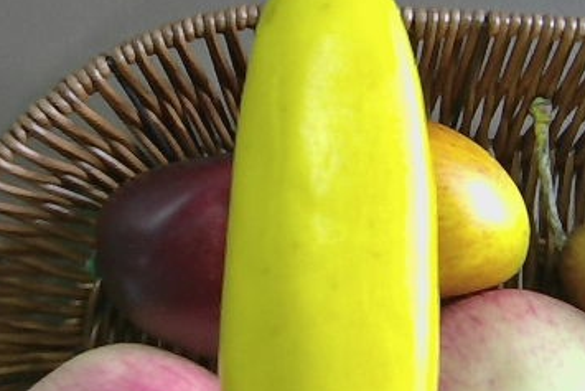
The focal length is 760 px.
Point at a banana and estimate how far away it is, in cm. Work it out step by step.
Position in the image: (330, 296)
Edge pixels: (229, 226), (435, 226)
Span in the image = 435 − 229 = 206 px
True span ≈ 3.1 cm
Depth = focal length × true span ÷ span in the image = 760 × 3.1 ÷ 206 = 11.4 cm
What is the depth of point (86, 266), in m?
0.23
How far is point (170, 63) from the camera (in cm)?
22.3
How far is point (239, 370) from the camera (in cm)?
10.9
